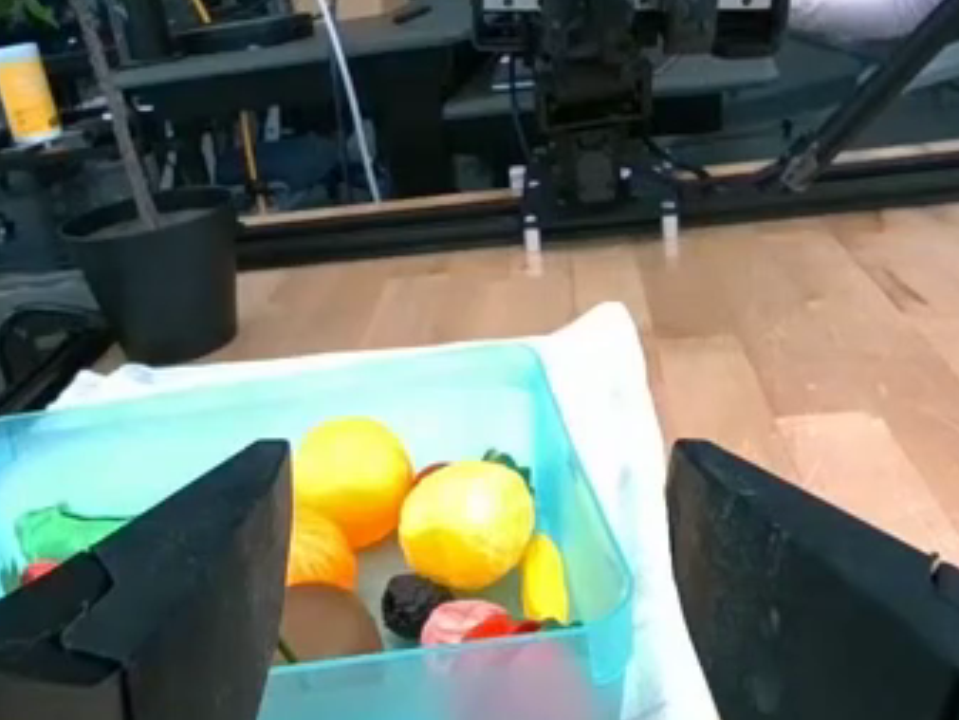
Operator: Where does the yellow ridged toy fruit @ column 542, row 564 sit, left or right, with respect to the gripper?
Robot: Right
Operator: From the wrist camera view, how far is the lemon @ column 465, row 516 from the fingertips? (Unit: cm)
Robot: Approx. 22.1 cm
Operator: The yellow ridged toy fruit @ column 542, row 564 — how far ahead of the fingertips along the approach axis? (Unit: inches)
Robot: Approx. 7.0 in
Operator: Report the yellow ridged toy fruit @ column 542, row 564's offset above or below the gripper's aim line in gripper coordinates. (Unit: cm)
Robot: 13.4 cm down
